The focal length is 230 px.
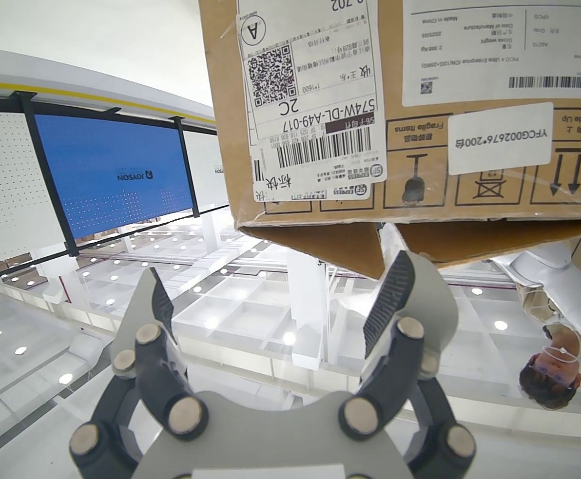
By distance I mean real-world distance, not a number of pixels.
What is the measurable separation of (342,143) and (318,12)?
0.227 feet

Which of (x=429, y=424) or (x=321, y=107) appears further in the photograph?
(x=321, y=107)

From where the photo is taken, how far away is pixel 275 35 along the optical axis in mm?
125

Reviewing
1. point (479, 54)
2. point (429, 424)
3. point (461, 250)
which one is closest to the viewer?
point (429, 424)

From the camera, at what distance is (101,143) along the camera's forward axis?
5.416ft

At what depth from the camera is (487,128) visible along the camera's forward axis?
0.381ft

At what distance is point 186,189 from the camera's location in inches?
94.46

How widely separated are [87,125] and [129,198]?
0.60 m

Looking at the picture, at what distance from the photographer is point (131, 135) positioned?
1.83 m

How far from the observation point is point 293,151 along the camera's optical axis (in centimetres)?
14.2

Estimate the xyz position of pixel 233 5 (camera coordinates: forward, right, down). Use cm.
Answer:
(12.5, -3.3, -13.4)

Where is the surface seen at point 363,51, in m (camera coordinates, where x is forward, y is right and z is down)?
(0.118, 0.038, -0.098)

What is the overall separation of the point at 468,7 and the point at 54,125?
84.96 inches

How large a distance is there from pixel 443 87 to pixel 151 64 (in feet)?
0.86

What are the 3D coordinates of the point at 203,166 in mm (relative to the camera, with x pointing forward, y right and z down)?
(2596, -980, -800)

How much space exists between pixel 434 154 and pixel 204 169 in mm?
2797

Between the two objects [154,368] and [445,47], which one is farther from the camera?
[445,47]

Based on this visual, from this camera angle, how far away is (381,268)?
0.17 m

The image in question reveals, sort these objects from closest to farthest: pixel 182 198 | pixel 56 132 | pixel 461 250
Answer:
pixel 461 250, pixel 56 132, pixel 182 198

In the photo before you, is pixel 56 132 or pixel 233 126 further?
pixel 56 132

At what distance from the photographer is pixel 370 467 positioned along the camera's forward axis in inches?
1.88

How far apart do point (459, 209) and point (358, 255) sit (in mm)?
72

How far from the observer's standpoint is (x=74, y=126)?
148.3cm
